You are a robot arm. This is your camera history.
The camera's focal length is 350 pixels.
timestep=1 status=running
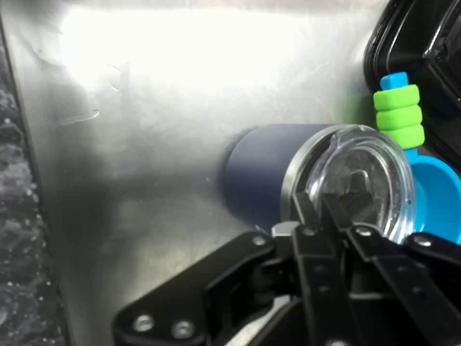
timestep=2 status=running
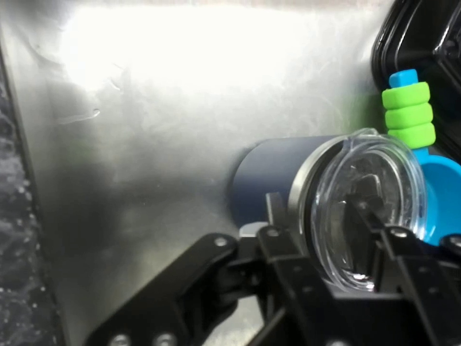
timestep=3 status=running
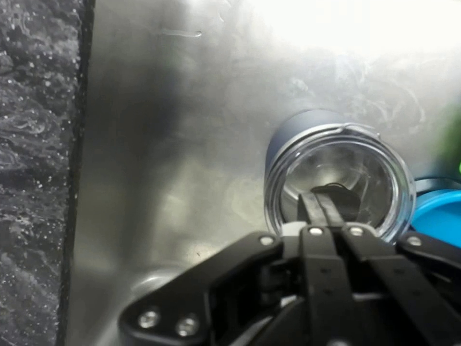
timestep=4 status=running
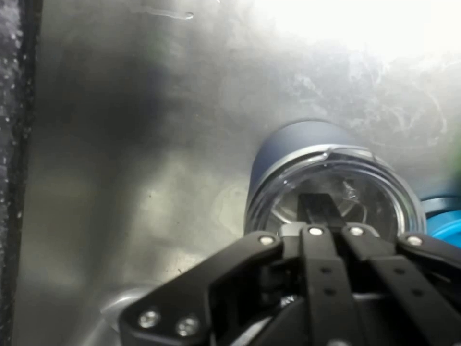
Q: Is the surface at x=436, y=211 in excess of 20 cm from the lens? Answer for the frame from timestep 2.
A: yes
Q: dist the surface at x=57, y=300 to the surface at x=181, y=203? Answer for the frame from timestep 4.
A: about 14.3 cm
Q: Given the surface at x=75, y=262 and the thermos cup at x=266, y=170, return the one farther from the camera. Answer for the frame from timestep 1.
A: the surface at x=75, y=262
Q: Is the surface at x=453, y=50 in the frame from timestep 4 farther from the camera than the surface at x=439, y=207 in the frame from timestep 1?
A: no
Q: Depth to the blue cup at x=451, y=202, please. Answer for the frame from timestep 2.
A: about 33.2 cm
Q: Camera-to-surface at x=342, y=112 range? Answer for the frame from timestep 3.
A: about 29.3 cm
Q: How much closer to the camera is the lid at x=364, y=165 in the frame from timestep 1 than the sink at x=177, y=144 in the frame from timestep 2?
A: 5.3 cm
